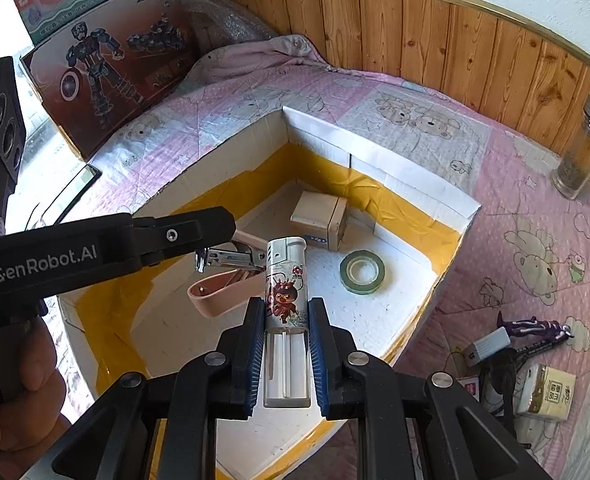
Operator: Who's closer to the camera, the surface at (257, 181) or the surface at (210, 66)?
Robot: the surface at (257, 181)
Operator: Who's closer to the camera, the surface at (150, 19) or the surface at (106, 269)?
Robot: the surface at (106, 269)
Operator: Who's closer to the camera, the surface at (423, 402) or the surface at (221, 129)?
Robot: the surface at (423, 402)
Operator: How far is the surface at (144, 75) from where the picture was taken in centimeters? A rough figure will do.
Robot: 54 centimeters
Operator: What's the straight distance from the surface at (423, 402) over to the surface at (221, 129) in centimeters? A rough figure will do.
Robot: 51 centimeters
